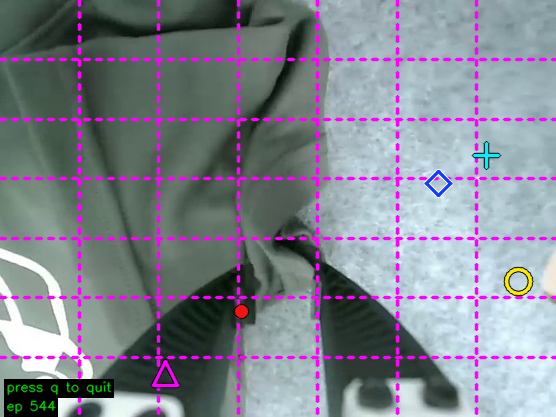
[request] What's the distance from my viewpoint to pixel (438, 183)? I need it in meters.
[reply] Approximately 0.147 m.
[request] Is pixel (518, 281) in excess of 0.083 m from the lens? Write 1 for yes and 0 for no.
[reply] 1
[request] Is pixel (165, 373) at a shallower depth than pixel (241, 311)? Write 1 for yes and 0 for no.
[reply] 1
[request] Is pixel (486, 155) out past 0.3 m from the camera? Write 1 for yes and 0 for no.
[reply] 0
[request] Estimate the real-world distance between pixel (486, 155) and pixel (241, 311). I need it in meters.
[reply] Best guess: 0.101 m.
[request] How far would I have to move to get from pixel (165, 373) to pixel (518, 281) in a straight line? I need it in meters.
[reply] 0.164 m or so.
